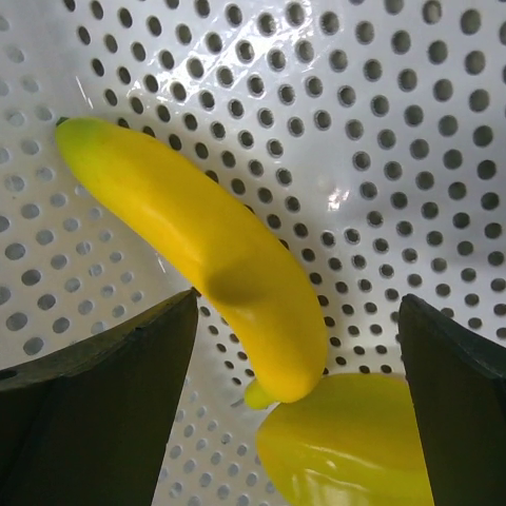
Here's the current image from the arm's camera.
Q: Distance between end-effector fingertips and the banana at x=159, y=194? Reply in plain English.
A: Distance is 0.061 m.
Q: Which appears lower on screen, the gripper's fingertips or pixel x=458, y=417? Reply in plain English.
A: Pixel x=458, y=417 is lower in the photo.
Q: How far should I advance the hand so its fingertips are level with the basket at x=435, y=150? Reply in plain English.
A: 0.040 m more.
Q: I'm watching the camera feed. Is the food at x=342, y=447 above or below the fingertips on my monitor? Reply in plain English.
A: The food at x=342, y=447 appears below the fingertips in the picture.
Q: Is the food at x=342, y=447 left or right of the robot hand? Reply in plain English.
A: Hmm, right.
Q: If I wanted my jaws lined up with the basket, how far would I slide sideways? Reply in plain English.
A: About 0.050 m right, I think.
